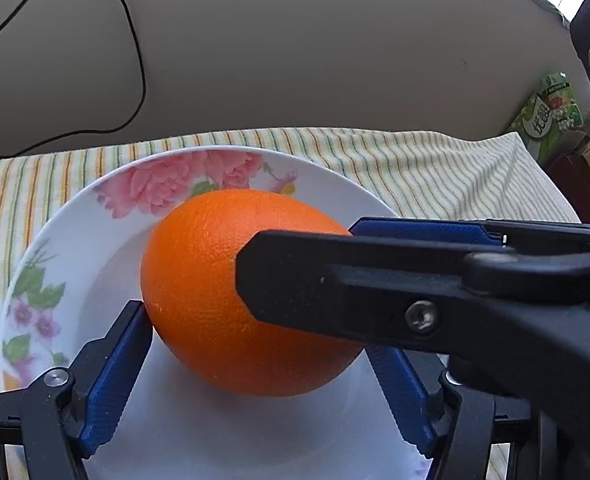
Of the surface at 548,74 and the surface at 2,300, is the latter farther from the camera?
no
Distance of the surface at 100,372 from the lens?
Somewhere near 7.3 centimeters.
delta depth the surface at 302,145 vs the surface at 276,166?
6.0 centimeters more distance.
camera to the surface at 306,209 distance pls
Maybe 10.9 centimeters.
